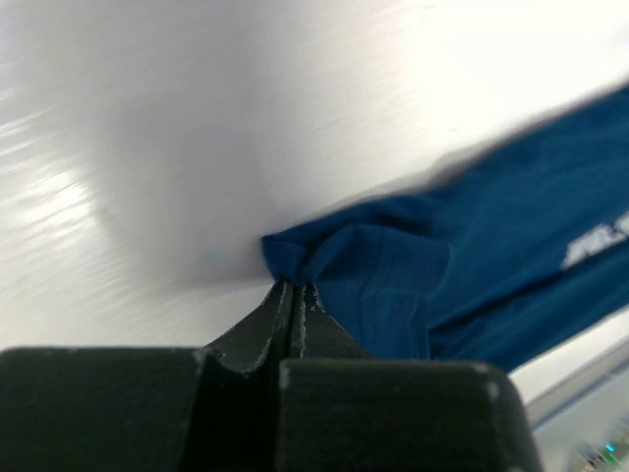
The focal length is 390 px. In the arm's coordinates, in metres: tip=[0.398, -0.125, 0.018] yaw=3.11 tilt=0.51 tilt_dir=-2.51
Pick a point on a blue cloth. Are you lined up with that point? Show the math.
Blue cloth: pixel (487, 267)
Going straight down, the gripper lands at: (289, 270)
Gap right in the picture ≈ 0.112 m
Gap up in the picture ≈ -0.029 m
Picture right, in the arm's axes = (cos(yaw), sin(yaw)) = (cos(3.11), sin(3.11)) = (-1.000, 0.032)
Picture up, in the arm's axes = (-sin(yaw), cos(yaw)) = (-0.032, -1.000)
Move = gap right × picture right + gap up × picture up = 0.112 × (-1.000, 0.032) + (-0.029) × (-0.032, -1.000) = (-0.111, 0.033) m
Target = tip + move = (0.398, -0.125) + (-0.111, 0.033) = (0.287, -0.092) m
Distance to move = √((-0.111)² + 0.033²) = 0.116 m
Lined up (within 0.02 m)? 0.116 ≥ 0.02, so no
